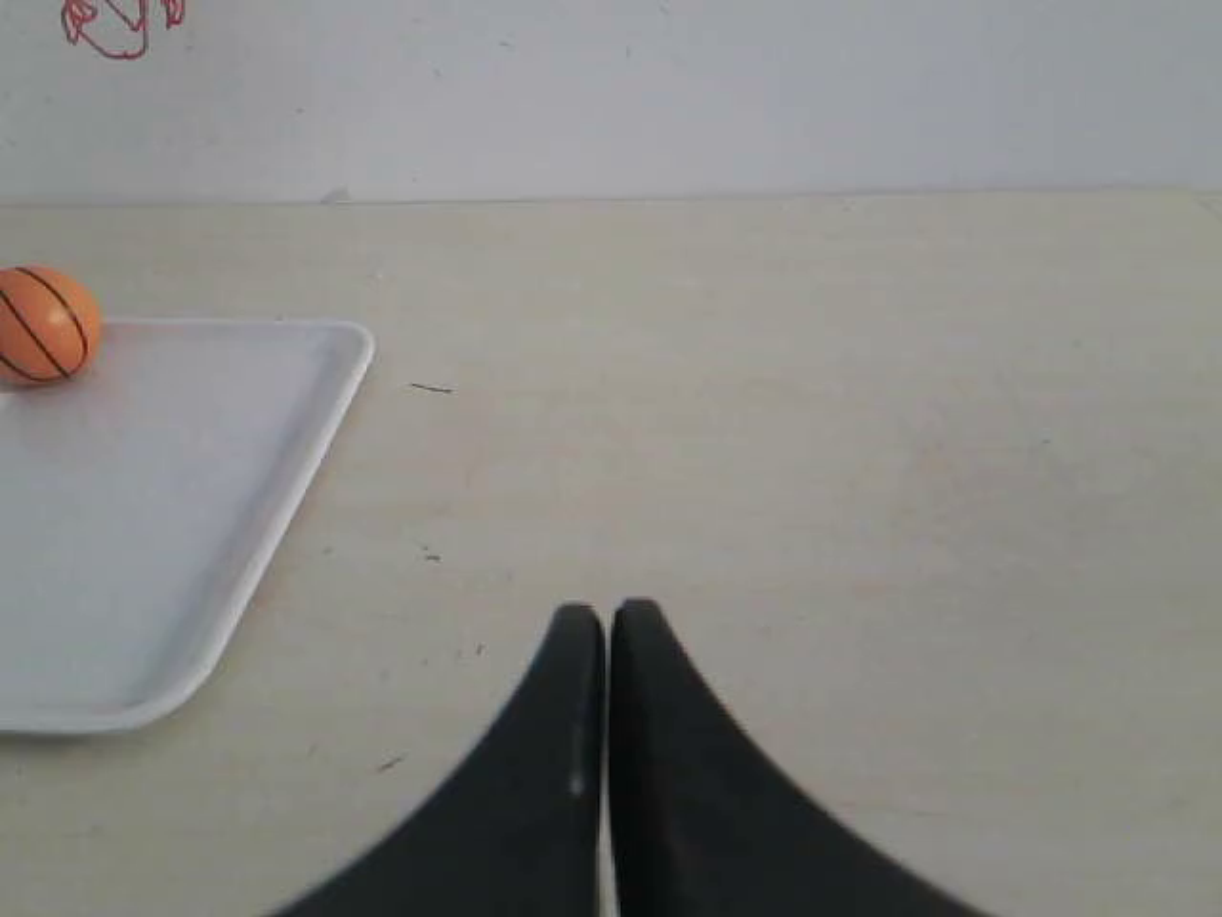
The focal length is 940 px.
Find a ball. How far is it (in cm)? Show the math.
Location: (41, 325)
Endpoints: (50, 270), (50, 383)
Span in pixels = 383 − 270 = 113 px
Actual span ≈ 5.1 cm
Depth = focal length × actual span ÷ span in pixels = 940 × 5.1 ÷ 113 = 42.4 cm
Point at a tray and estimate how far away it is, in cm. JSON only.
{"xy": [228, 572], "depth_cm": 33.8}
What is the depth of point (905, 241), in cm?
52.9
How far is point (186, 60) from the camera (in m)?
0.547
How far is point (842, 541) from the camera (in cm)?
34.0
